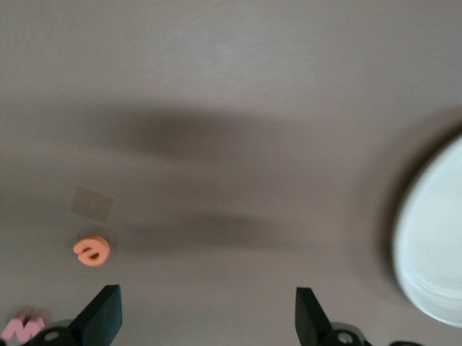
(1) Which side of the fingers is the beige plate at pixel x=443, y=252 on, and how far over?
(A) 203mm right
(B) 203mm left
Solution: A
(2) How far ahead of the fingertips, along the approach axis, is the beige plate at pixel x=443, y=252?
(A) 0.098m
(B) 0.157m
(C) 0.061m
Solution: A
